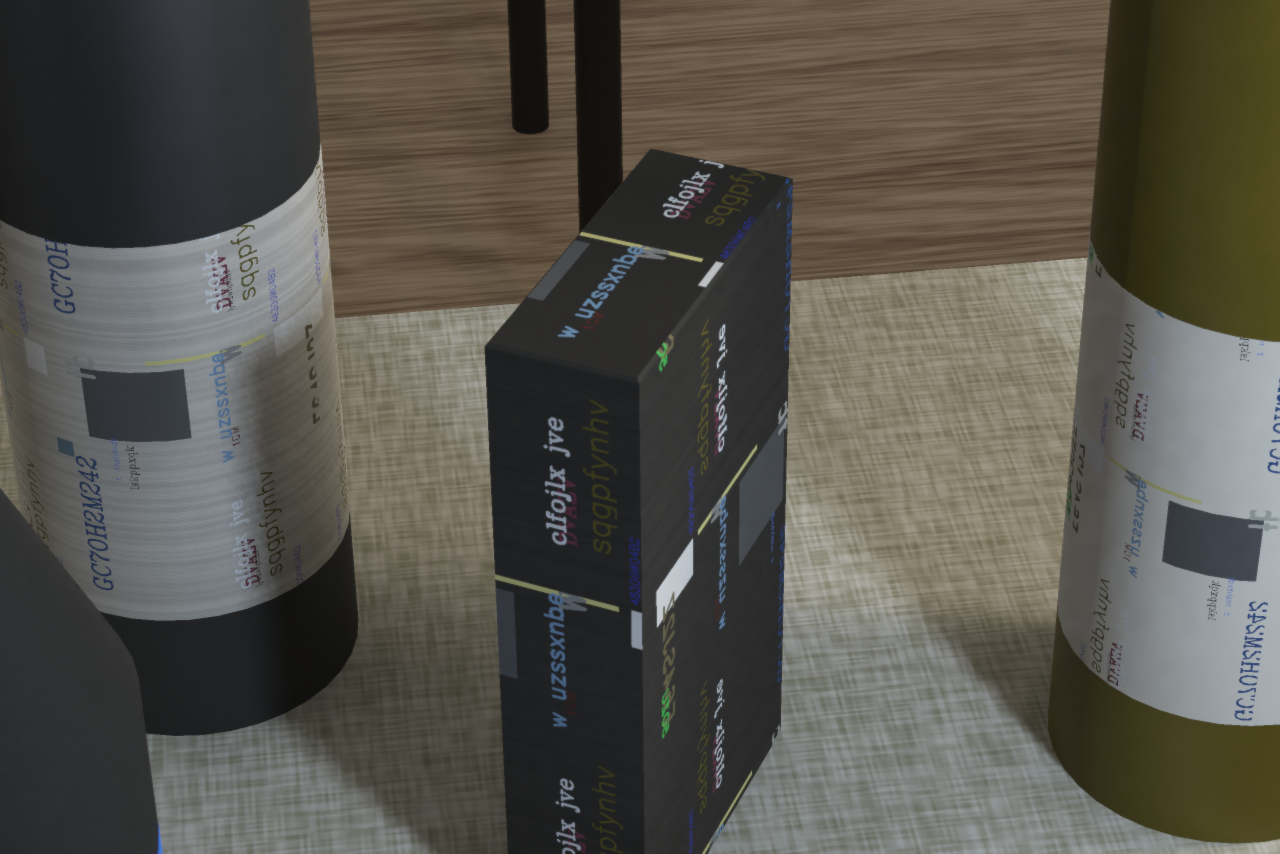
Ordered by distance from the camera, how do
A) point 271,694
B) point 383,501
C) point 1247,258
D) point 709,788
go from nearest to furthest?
point 1247,258
point 709,788
point 271,694
point 383,501

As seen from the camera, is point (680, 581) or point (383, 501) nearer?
point (680, 581)

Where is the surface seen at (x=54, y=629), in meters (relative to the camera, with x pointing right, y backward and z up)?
(-0.102, -0.540, -0.035)

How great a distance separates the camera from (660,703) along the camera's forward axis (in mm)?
730

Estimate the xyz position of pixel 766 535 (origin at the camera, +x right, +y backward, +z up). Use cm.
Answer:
(3.2, -78.0, -2.7)

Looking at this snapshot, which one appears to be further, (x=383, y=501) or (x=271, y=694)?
(x=383, y=501)

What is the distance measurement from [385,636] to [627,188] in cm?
19.4

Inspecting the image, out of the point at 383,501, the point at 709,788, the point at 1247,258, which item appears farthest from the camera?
the point at 383,501

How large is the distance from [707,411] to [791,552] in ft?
0.631

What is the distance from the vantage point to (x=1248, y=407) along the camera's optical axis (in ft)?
2.362

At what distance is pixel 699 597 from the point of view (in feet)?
2.426

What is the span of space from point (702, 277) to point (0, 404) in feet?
1.123

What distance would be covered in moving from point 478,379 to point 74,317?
0.230 meters

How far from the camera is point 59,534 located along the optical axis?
808 mm

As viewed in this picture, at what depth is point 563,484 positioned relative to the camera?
0.690m

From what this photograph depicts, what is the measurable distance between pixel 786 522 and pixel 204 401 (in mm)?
207

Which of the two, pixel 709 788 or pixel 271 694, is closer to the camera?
pixel 709 788

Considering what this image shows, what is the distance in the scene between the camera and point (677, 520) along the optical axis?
2.331 feet

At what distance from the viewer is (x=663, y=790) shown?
74.7 centimetres

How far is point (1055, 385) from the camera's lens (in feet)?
3.173

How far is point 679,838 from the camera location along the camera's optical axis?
2.522ft

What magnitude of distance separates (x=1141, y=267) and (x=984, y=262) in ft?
4.781

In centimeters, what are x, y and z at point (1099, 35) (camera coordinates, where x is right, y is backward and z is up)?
(36.1, -243.7, 30.8)
